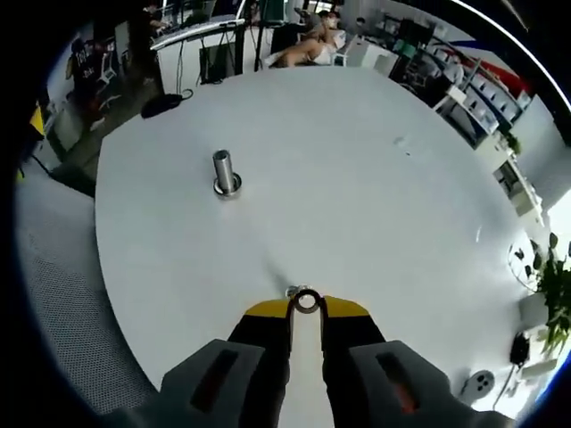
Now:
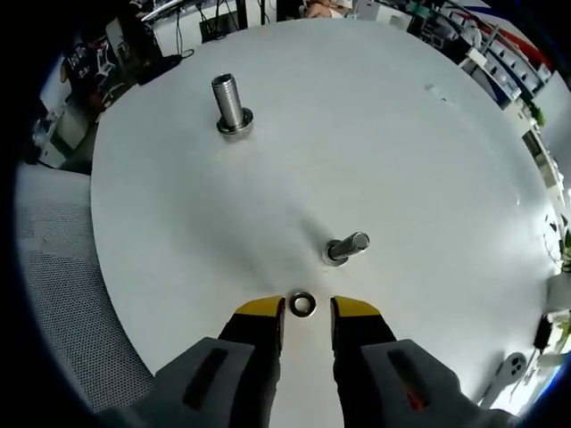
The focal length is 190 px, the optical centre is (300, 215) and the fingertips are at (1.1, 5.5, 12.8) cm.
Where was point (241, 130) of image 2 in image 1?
[232, 194]
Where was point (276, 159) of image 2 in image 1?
[258, 218]
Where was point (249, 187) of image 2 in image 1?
[237, 240]
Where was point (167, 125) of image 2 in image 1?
[168, 171]
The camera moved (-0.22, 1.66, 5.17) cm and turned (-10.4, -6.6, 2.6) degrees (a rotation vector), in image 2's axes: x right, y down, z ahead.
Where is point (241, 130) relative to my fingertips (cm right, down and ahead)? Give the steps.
Match in image 1: (232, 194)
Lens distortion: too large to triangulate
Depth ≈ 14.7 cm
Right of the camera ≈ -5.1 cm
Down from the camera ≈ -7.3 cm
From the fingertips = (right, down, depth) − fingertips = (-5.1, -7.3, 14.7) − (1.1, 5.5, 12.8) = (-6.2, -12.8, 1.9) cm
If I closed now, would that point be between the fingertips? no
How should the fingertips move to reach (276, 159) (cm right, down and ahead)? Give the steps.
Match in image 1: (258, 218)
Lens distortion: too large to triangulate
Depth ≈ 15.7 cm
Right of the camera ≈ -2.1 cm
Down from the camera ≈ -4.8 cm
From the fingertips = (right, down, depth) − fingertips = (-2.1, -4.8, 15.7) − (1.1, 5.5, 12.8) = (-3.2, -10.3, 2.9) cm
If I closed now, would that point be between the fingertips? no
